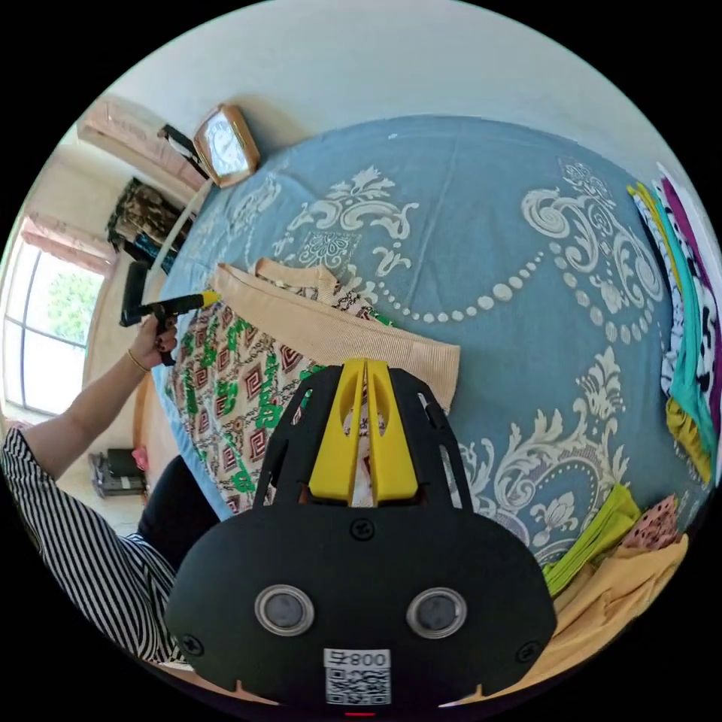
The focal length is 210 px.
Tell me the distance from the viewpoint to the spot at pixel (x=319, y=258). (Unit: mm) Approx. 337 mm.
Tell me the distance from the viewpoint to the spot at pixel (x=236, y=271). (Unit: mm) Approx. 423 mm.
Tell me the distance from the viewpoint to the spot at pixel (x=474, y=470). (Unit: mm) Approx. 191 mm.
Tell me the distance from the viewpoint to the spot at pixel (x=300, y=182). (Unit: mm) Approx. 427 mm.
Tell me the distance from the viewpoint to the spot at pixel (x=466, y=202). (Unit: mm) Approx. 244 mm.
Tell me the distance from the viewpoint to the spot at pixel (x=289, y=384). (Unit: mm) Approx. 295 mm.
